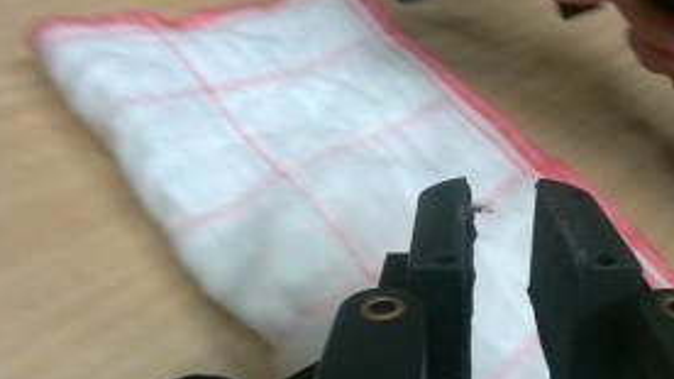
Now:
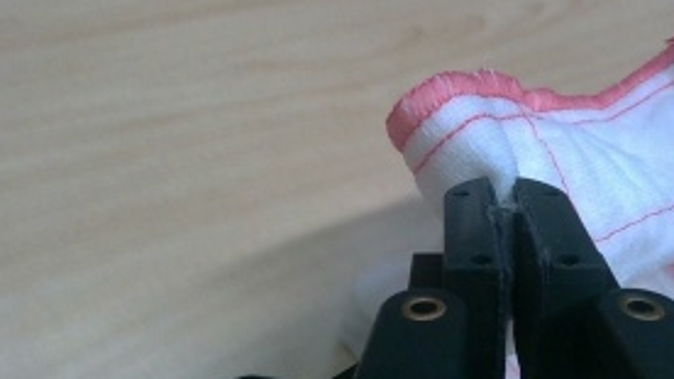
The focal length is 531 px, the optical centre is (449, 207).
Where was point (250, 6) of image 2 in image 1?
out of view
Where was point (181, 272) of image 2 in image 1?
[2, 315]
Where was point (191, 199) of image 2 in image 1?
[11, 221]
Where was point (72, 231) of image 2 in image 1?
out of view
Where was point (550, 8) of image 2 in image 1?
out of view
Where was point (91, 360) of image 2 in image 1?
out of view
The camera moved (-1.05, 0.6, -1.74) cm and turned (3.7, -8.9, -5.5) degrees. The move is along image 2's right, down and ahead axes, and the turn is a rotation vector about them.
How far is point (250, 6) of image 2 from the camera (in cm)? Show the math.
Match in image 1: out of view, so can't triangulate
Estimated depth ≈ 25.8 cm
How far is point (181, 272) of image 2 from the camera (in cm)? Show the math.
Match in image 1: (2, 315)
Lens distortion: small
Without the rotation = (2, 315) rotated by (-3.7, 8.9, 5.5) degrees = (115, 302)
Parallax in x = 115 − 181 = -66 px
Pixels from centre = 115 − 449 = -334 px
Depth = (focal length × move right − pixels from centre × move ahead) ÷ parallax = (531 × (-1.05) − (-334) × (-1.74)) ÷ (-66) = (-557.55 − 581.16) ÷ (-66) = -1138.71 ÷ (-66) = 17.3 cm
